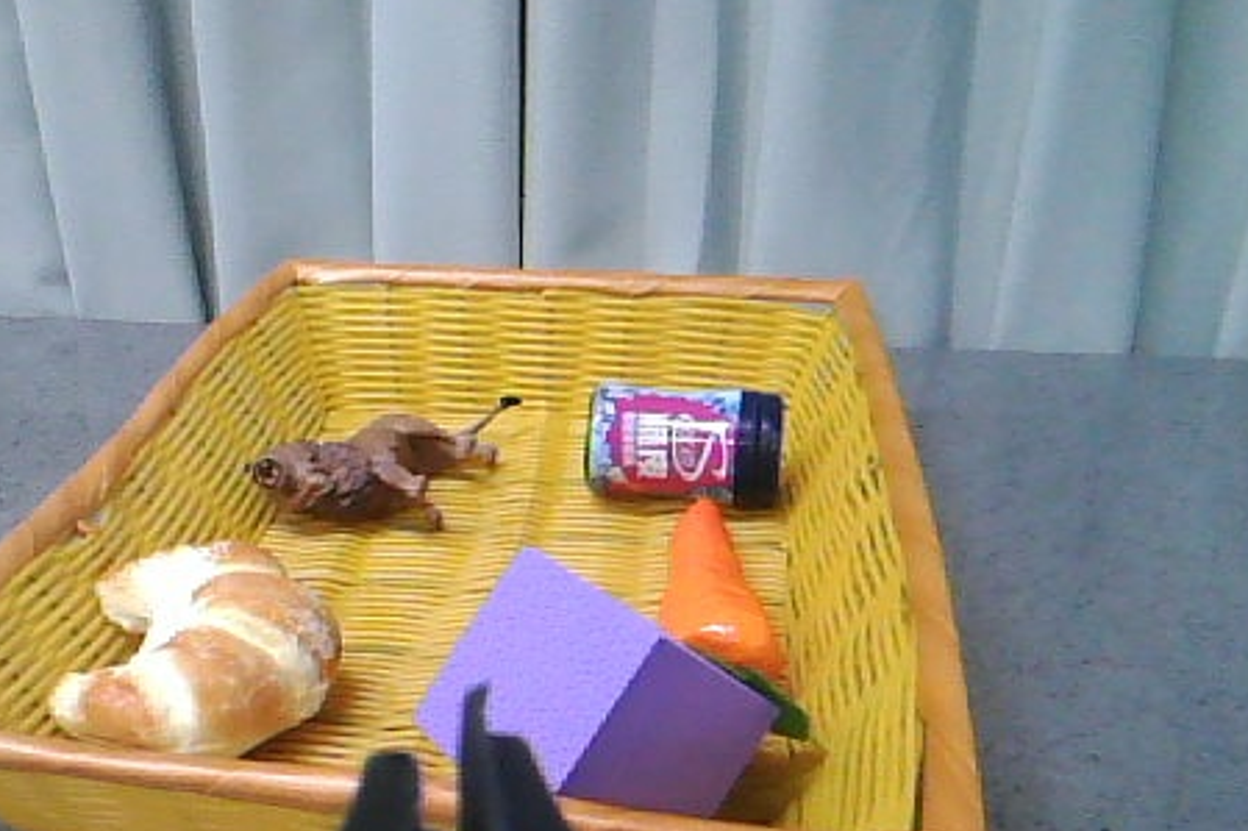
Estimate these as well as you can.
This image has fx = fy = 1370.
Q1. Suppose someone mistakenly exchanged the positions of the carrot and the croissant. Would the croissant end up on the left or right of the carrot from this camera's view?
A1. Right

Q2. If objects are stored in an array ordered by image column, with index 0 at the left, which gets index 0: the carrot or the croissant?
A2. The croissant

